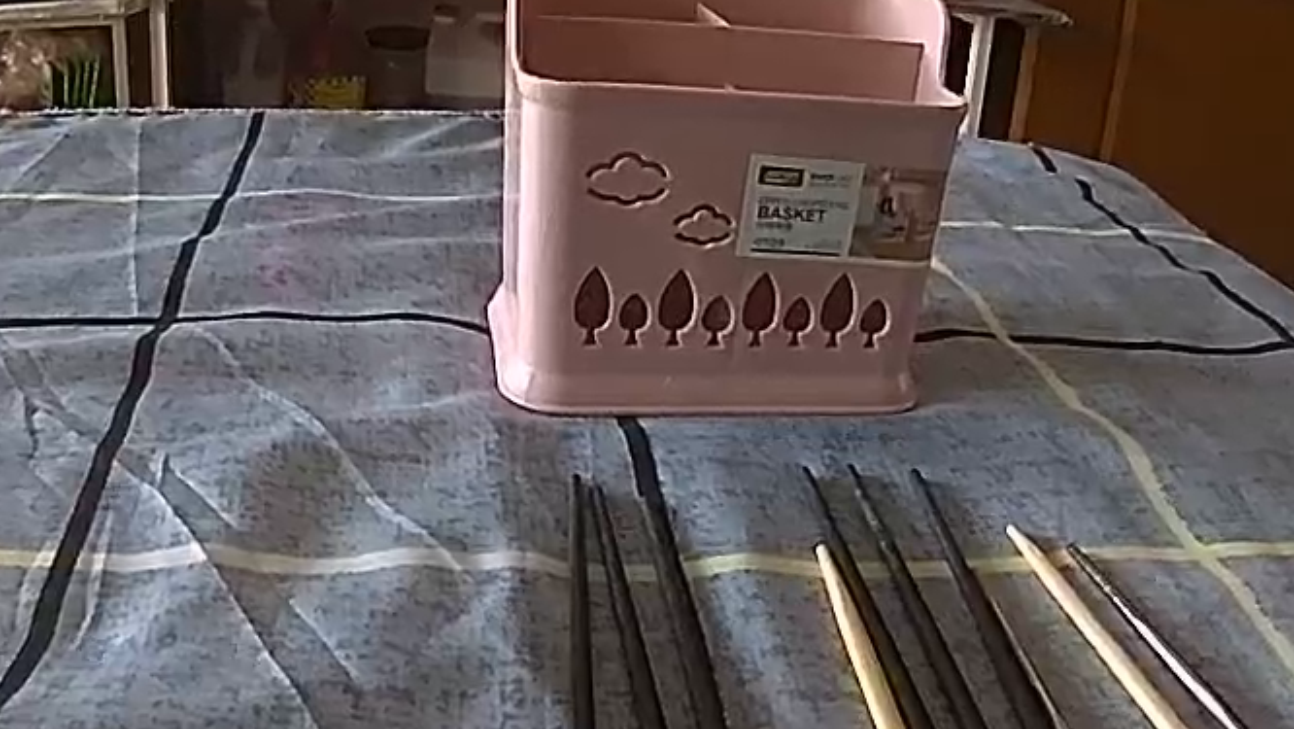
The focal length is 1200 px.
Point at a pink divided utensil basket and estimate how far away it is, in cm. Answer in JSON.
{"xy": [729, 140], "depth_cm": 35.8}
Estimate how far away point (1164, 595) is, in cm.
30.4
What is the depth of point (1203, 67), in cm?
148.5
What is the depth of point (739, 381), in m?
0.399
